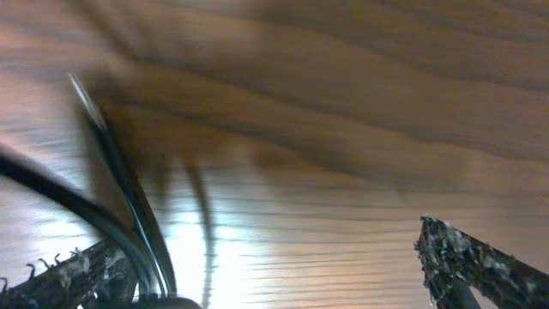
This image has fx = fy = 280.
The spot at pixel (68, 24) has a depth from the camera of 8 centimetres.
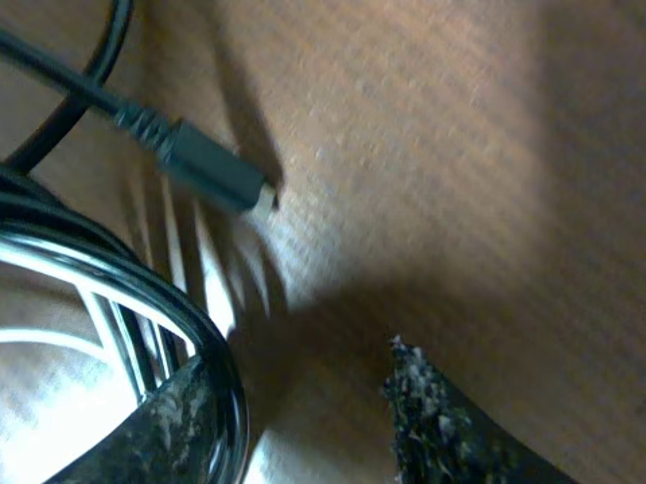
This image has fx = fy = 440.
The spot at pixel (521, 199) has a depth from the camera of 9 centimetres.
